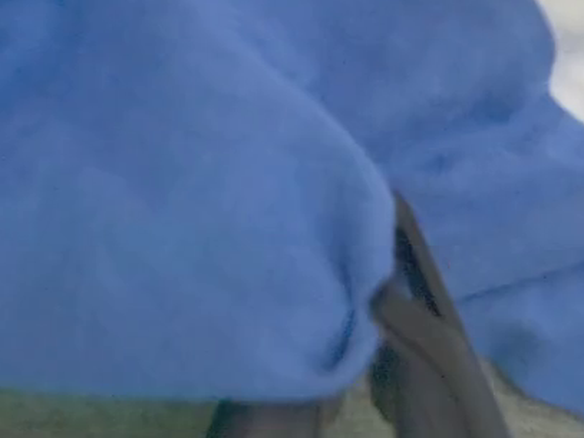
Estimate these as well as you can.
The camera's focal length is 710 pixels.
Operator: In terms of depth, which comes first from the camera: the spot at pixel [471, 427] or the spot at pixel [69, 39]?
Robot: The spot at pixel [471, 427].
Operator: What's the camera depth reading for the spot at pixel [515, 152]?
Robot: ~12.1 cm.
Operator: What's the distance to the spot at pixel [494, 46] from the camera position?
Robot: ~12.4 cm.
